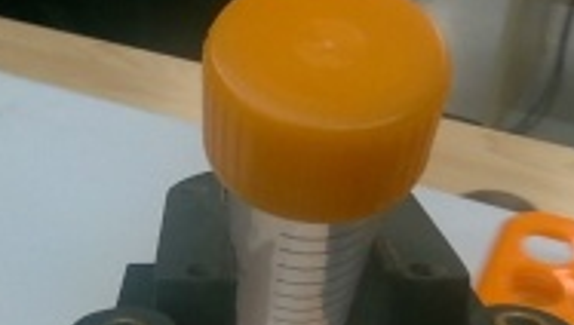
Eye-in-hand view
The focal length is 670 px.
The range from the camera to the orange screw cap at [302, 197] is 54 millimetres.
Compared with the orange-capped tube at [305, 252], the surface at [29, 323] is farther from the lens by 213 millimetres.
The estimated depth of the surface at [486, 32] from the camera is 2127 millimetres.
The direct distance between the orange-capped tube at [305, 252] and the orange screw cap at [302, 197] works out to 10 millimetres.
In camera coordinates, the surface at [449, 295] has a depth of 72 millimetres.
Of the surface at [434, 7] and the surface at [480, 62], the camera is farther from the surface at [434, 7].
The surface at [455, 320] has a depth from the camera of 74 millimetres.
